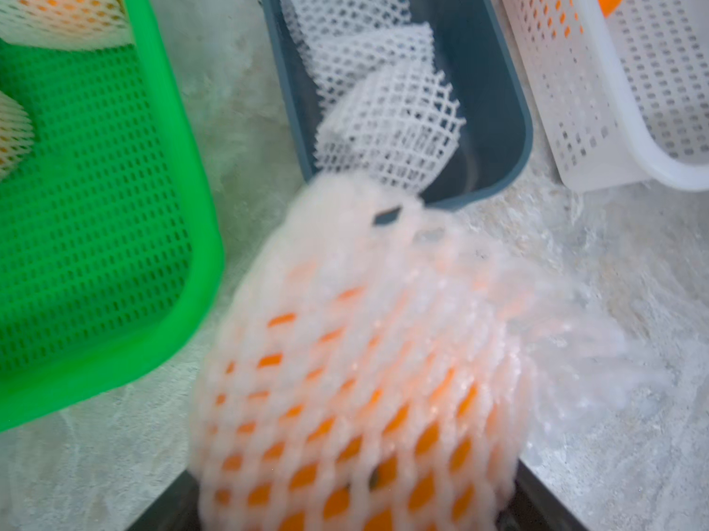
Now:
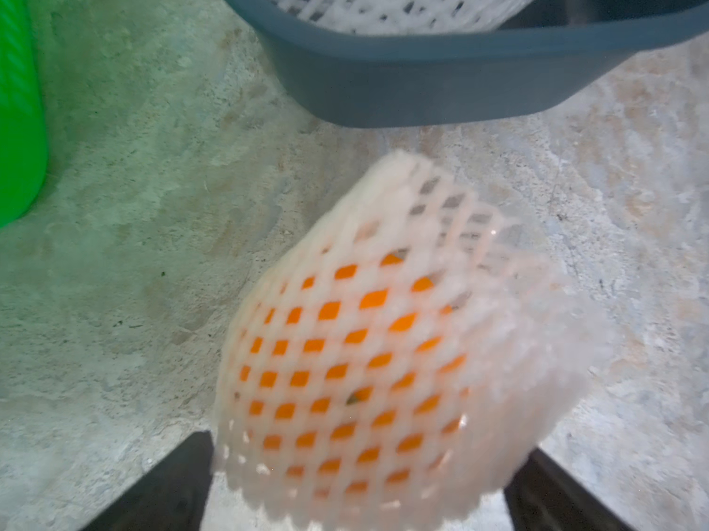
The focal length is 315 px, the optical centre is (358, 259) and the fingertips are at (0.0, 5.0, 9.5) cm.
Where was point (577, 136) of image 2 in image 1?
[483, 215]
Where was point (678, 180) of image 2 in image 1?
[539, 228]
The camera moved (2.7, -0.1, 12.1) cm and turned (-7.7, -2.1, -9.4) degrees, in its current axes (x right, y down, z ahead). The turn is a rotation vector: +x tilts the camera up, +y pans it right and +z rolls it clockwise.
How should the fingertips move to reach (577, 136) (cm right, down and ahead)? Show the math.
Match in image 1: (483, 215)
Lens distortion: small
With the camera's turn undone = (483, 215) rotated by (7.7, 2.1, 9.4) degrees = (509, 193)
Shift in x = 509 - 577 = -68 px
Pixels from centre = 509 - 358 = 151 px
Depth = (focal length * move right - pixels from centre * move ahead) / shift = (315 * 2.7 - 151 * 12.1) / (-68) = (850.5 - 1827.1) / (-68) = -976.6 / (-68) = 14.4 cm
Right of the camera: about 10.0 cm
Down from the camera: about -5.3 cm
From the fingertips = (right, down, depth) - fingertips = (10.0, -5.3, 14.4) - (0.0, 5.0, 9.5) = (10.0, -10.3, 4.9) cm
Between the fingers? no
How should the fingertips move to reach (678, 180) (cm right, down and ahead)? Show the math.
Match in image 1: (539, 228)
Lens distortion: small
With the camera's turn undone = (539, 228) rotated by (7.7, 2.1, 9.4) degrees = (564, 216)
Shift in x = 564 - 678 = -114 px
Pixels from centre = 564 - 358 = 206 px
Depth = (focal length * move right - pixels from centre * move ahead) / shift = (315 * 2.7 - 206 * 12.1) / (-114) = (850.5 - 2492.6) / (-114) = -1642.1 / (-114) = 14.4 cm
Right of the camera: about 14.7 cm
Down from the camera: about -3.4 cm
From the fingertips = (right, down, depth) - fingertips = (14.7, -3.4, 14.4) - (0.0, 5.0, 9.5) = (14.7, -8.4, 4.9) cm
Between the fingers? no
